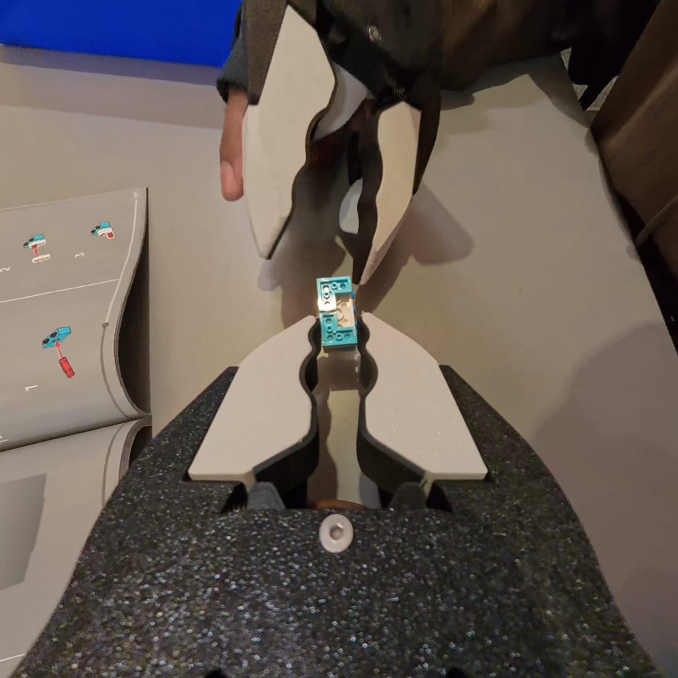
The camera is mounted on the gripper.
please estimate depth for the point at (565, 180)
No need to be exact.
approx. 23 centimeters
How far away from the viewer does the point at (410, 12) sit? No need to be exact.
approx. 13 centimeters
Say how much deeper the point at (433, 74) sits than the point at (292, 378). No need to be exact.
approx. 6 centimeters
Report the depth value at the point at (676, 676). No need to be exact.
approx. 13 centimeters
